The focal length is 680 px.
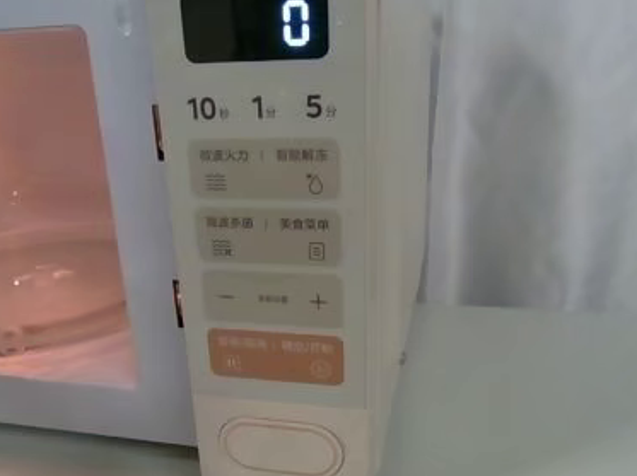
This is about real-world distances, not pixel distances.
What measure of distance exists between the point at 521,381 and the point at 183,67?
11.61 inches

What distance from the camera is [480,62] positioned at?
22.30 inches

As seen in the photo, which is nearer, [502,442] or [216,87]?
[216,87]

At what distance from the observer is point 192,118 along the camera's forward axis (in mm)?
256

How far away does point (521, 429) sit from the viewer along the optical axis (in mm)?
379

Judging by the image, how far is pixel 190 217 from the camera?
26.9 cm

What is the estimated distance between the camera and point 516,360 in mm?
455

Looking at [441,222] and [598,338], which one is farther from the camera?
[441,222]

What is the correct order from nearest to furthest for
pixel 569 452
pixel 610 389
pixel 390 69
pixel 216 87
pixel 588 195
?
pixel 216 87 < pixel 390 69 < pixel 569 452 < pixel 610 389 < pixel 588 195

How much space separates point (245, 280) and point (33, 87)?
1.364ft

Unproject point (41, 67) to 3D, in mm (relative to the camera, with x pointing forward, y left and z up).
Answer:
(586, 241, 148)

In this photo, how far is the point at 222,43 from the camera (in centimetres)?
24.5

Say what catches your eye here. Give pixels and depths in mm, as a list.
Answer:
- button (282, 447): 296 mm
- orange key (277, 357): 281 mm

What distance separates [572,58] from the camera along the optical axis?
21.76 inches

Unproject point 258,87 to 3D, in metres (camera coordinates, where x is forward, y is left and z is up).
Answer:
(0.248, 0.022, 0.054)

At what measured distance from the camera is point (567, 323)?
0.508 meters

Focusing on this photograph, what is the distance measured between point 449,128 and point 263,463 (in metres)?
0.373

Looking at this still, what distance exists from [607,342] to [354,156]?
313 mm
